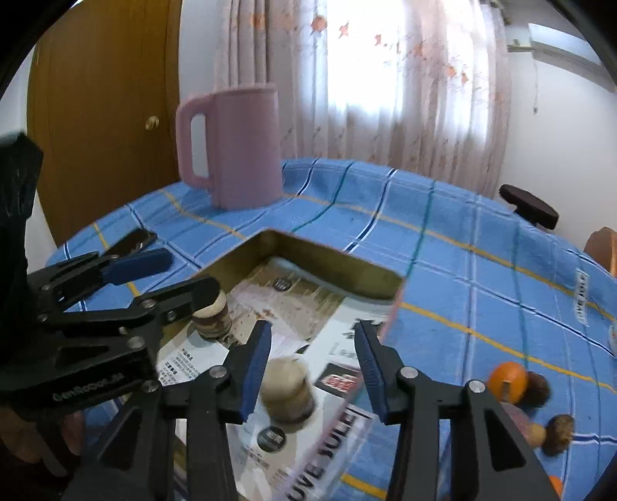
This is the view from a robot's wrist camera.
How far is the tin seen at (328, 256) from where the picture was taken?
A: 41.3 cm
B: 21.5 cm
B
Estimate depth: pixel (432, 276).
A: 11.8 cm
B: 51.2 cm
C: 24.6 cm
C
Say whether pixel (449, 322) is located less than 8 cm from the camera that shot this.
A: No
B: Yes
A
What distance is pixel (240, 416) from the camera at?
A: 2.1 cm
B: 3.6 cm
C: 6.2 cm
C
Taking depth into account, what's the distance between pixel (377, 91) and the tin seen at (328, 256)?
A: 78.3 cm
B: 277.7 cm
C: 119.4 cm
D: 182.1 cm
C
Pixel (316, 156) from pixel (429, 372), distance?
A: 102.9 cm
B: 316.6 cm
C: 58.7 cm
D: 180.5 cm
A
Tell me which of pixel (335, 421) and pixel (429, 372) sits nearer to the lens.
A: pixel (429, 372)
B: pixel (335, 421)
B
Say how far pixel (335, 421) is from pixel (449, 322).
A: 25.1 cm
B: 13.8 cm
B
